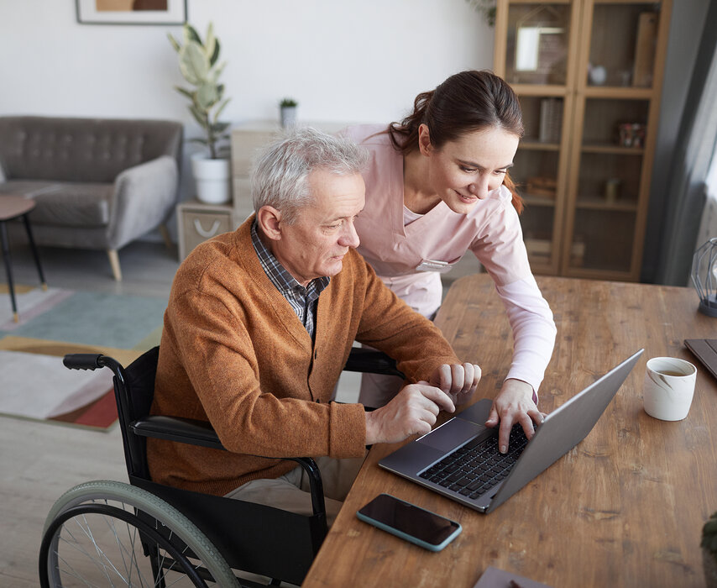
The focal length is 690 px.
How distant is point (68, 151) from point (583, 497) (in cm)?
450

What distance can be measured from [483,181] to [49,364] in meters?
2.39

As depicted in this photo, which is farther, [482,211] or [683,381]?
[482,211]

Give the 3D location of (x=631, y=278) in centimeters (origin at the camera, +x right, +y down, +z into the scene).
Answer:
(160, -9, 402)

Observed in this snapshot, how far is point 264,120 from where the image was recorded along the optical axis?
181 inches

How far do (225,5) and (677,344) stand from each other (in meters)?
3.87

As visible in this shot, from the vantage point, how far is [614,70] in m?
3.71

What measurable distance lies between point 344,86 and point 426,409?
3653mm

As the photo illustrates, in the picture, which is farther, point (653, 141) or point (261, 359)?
point (653, 141)

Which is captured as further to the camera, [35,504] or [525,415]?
[35,504]

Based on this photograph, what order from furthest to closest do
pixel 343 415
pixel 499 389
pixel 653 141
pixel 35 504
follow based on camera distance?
pixel 653 141 > pixel 35 504 > pixel 499 389 > pixel 343 415

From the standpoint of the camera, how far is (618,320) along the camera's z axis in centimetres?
169

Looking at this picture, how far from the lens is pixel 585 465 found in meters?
1.08

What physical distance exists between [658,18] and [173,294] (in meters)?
3.33

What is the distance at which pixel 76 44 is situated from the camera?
4785 millimetres

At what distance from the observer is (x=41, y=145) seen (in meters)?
4.69

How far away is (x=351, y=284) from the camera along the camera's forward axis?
4.80 ft

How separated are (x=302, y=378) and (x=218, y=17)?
3790 millimetres

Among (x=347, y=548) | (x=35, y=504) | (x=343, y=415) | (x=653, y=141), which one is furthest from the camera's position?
(x=653, y=141)

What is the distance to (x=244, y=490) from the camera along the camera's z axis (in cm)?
130

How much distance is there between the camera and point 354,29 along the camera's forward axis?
4.31m

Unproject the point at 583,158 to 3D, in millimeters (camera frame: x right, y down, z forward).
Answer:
(1272, -768, 3904)

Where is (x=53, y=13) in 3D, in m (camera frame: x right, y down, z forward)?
(-2.10, -1.94, 4.75)
